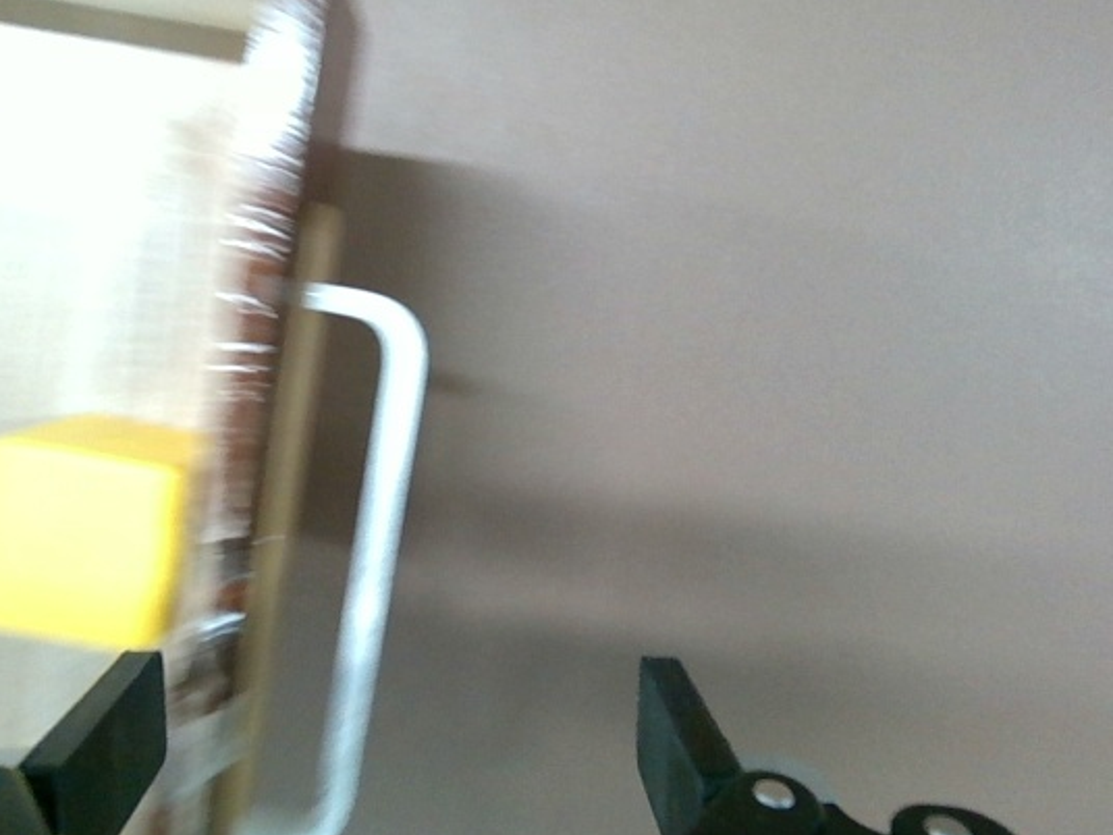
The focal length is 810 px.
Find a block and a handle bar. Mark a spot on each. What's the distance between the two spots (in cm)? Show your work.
Block: at (71, 526), depth ≈ 20.4 cm
Handle bar: at (376, 547), depth ≈ 23.9 cm
Offset in the image plane ≈ 7.6 cm
Depth offset = 23.9 − 20.4 = 3.5 cm
Distance = √(offset in the image plane² + depth offset²) = √(7.6² + 3.5²) = 8.4 cm
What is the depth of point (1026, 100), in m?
0.334
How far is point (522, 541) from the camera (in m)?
0.364
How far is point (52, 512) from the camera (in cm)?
20.4
